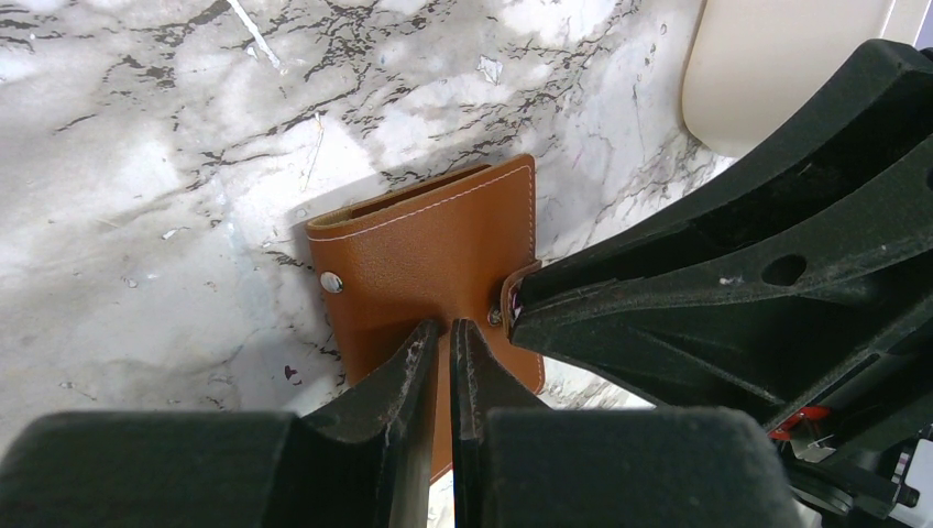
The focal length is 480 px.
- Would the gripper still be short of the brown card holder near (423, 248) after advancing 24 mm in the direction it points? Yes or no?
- no
